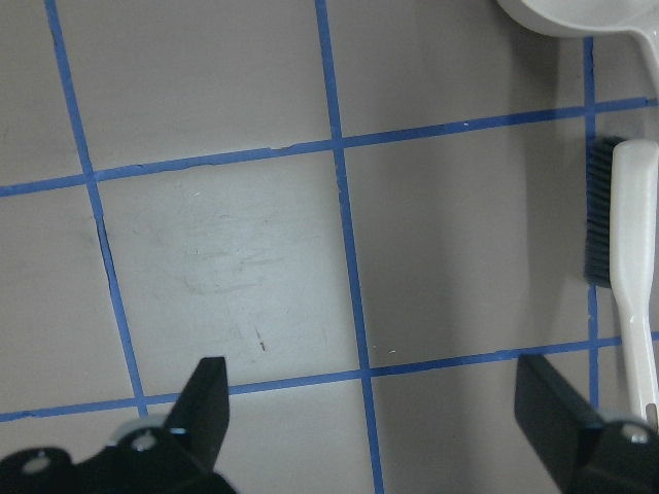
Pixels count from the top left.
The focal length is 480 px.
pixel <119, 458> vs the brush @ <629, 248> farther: The brush @ <629, 248>
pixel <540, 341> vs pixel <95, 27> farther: Pixel <540, 341>
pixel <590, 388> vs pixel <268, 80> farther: Pixel <590, 388>
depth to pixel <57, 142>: 451 millimeters
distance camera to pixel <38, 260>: 474 millimeters
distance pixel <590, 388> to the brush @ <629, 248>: 173 millimeters
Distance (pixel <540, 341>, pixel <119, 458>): 481 millimeters
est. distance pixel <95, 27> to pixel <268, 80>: 161 millimeters
